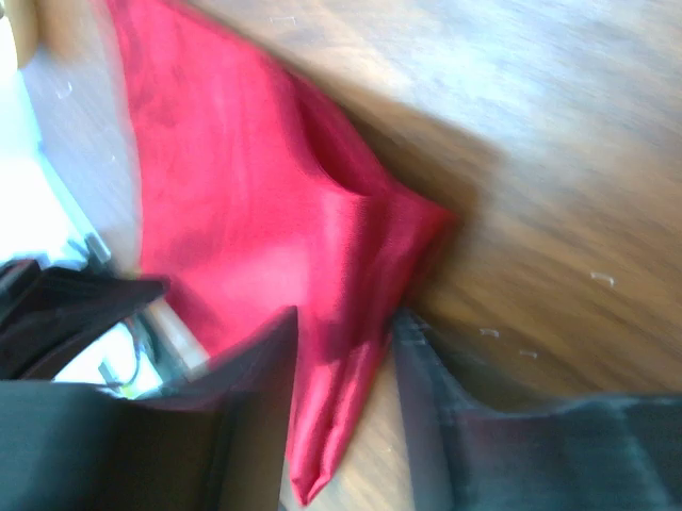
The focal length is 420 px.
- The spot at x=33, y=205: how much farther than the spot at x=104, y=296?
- 39.3 centimetres
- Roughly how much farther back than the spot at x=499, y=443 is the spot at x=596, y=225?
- 4.2 centimetres
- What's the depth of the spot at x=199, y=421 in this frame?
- 4.9 centimetres
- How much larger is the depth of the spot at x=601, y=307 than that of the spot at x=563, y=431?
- 6.0 centimetres
